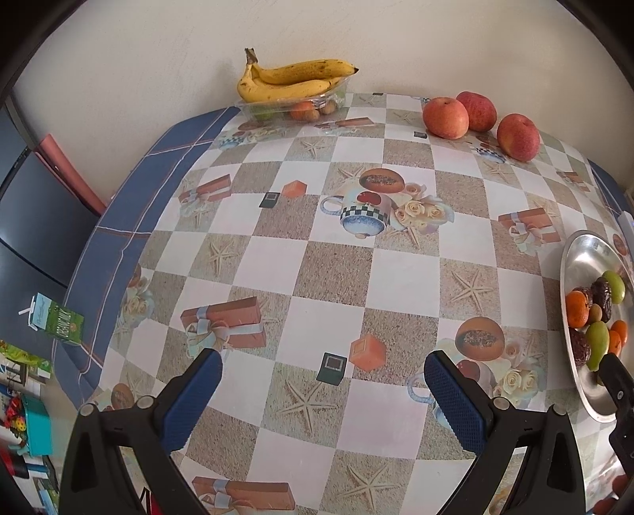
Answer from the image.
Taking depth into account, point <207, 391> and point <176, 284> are 204 mm apart.
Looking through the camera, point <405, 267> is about 216 mm away.
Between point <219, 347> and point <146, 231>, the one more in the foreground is point <219, 347>.
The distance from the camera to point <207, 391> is 87 mm.
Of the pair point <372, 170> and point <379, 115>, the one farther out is point <379, 115>.
